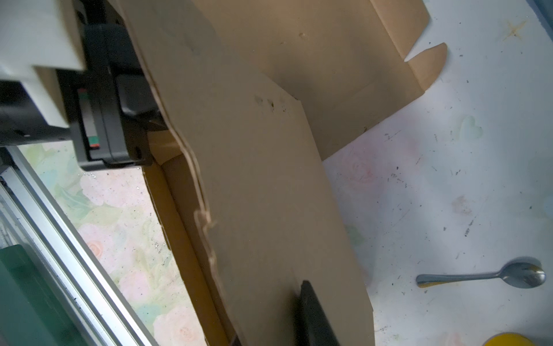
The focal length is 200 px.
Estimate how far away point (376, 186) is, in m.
0.28
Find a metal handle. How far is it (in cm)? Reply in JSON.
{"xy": [427, 280], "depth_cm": 28.7}
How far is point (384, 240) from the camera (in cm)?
28.7
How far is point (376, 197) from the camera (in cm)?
28.4
